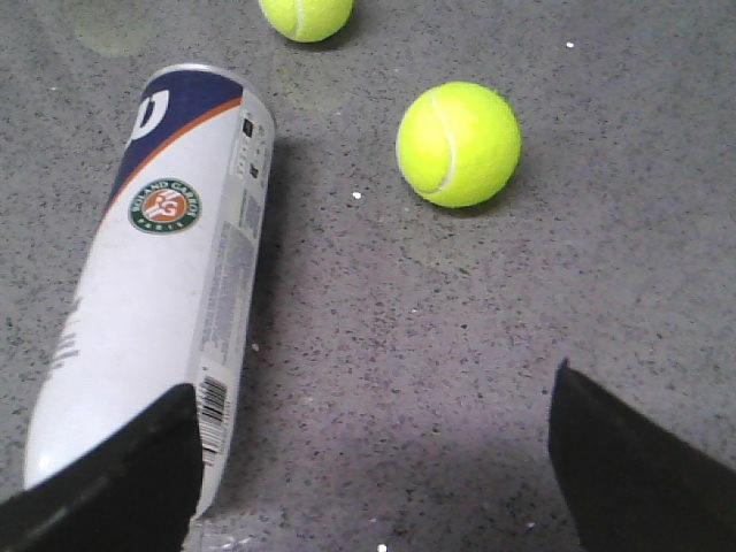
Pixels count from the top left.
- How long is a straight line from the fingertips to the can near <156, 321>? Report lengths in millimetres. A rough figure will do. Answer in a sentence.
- That's about 131 mm.
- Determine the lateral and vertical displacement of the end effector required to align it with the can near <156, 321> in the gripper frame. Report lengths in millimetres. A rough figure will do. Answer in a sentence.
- The gripper should go 83 mm left and 27 mm down.
